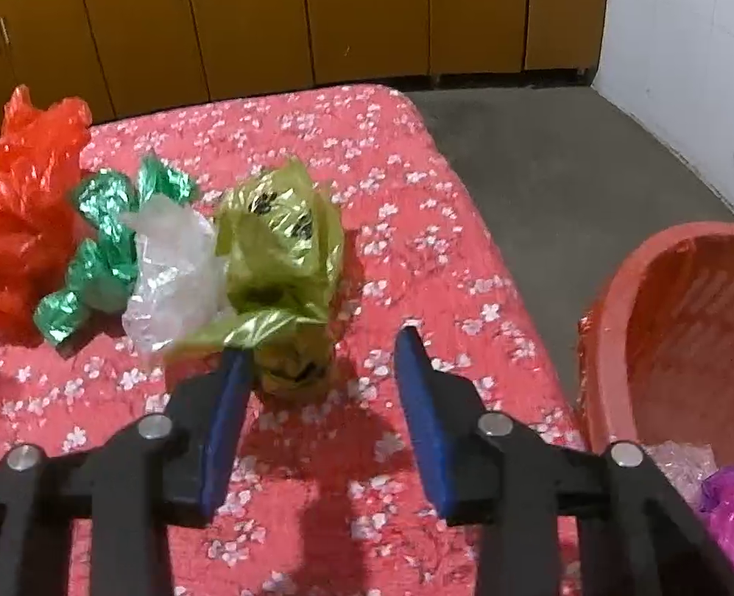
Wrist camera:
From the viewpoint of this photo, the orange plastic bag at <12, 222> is 7in away.
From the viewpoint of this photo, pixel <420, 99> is 59in away.
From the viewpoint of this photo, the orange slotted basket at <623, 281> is 8in away.
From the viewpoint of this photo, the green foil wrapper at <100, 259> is 7in away.
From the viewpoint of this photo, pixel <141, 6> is 44in away.
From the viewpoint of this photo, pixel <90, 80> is 49in away.
